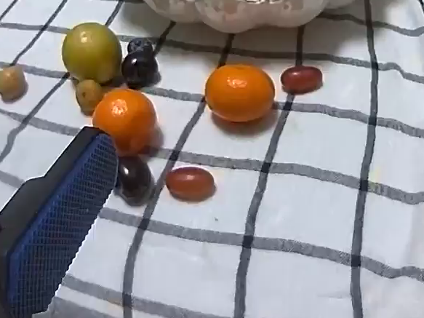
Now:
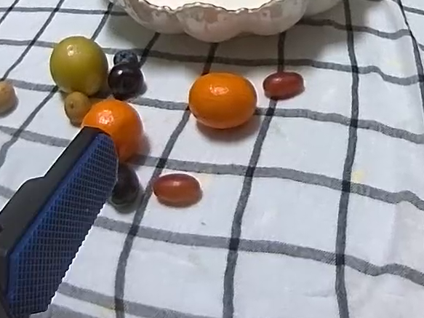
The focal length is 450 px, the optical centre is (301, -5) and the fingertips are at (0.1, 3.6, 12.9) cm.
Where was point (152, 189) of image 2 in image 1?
[164, 182]
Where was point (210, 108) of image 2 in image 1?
[227, 100]
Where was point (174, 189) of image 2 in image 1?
[187, 183]
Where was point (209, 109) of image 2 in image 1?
[225, 101]
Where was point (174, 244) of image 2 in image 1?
[185, 240]
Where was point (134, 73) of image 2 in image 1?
[149, 62]
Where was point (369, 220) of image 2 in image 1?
[387, 220]
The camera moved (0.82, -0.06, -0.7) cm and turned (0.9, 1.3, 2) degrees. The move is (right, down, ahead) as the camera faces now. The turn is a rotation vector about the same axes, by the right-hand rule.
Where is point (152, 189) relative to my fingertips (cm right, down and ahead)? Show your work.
Same point in image 1: (164, 182)
Lens distortion: too large to triangulate
Estimated depth ≈ 24.9 cm
Right of the camera ≈ -9.2 cm
Down from the camera ≈ 12.0 cm
From the fingertips = (right, down, depth) - fingertips = (-9.2, 12.0, 24.9) - (0.1, 3.6, 12.9) = (-9.3, 8.4, 12.0) cm
Between the fingers? no
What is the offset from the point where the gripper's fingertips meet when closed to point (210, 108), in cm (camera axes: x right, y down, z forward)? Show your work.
Same point in image 1: (227, 100)
Lens distortion: too large to triangulate
Estimated depth ≈ 28.4 cm
Right of the camera ≈ -5.9 cm
Down from the camera ≈ 7.3 cm
From the fingertips = (right, down, depth) - fingertips = (-5.9, 7.3, 28.4) - (0.1, 3.6, 12.9) = (-6.0, 3.7, 15.5) cm
Between the fingers? no
